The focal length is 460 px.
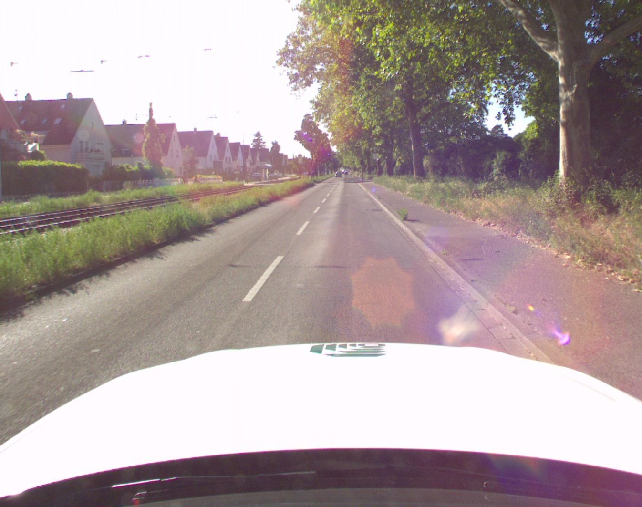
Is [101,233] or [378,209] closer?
[101,233]

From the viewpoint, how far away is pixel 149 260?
893cm

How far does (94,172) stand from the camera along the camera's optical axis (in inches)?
2152

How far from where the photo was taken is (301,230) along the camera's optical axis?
500 inches

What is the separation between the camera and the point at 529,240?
341 inches

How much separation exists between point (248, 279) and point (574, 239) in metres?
4.79

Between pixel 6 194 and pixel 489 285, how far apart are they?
1506 inches

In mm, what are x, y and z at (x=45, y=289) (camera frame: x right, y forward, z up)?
(-3661, 6547, -427)

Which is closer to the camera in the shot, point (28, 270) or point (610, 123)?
point (28, 270)

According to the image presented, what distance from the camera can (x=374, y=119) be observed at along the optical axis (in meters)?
36.5

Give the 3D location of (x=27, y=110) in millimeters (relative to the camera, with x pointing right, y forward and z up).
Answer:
(-34838, 54649, 16915)

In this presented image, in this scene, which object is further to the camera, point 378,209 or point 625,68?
point 378,209

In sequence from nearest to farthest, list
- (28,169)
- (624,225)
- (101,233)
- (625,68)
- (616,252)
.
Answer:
1. (616,252)
2. (624,225)
3. (101,233)
4. (625,68)
5. (28,169)

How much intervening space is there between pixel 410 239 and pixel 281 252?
3.17 meters

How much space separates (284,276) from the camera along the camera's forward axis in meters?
7.23

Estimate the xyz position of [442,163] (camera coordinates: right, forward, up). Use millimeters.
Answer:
(13953, 51346, 10109)

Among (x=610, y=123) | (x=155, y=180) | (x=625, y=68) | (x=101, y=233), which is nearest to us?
(x=101, y=233)

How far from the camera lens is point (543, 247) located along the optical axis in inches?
315

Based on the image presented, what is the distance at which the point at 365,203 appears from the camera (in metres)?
22.7

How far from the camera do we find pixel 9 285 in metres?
6.00

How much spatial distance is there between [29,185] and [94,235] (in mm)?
34012

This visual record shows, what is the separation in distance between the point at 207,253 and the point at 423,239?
454 centimetres

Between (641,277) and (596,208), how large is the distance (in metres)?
3.42
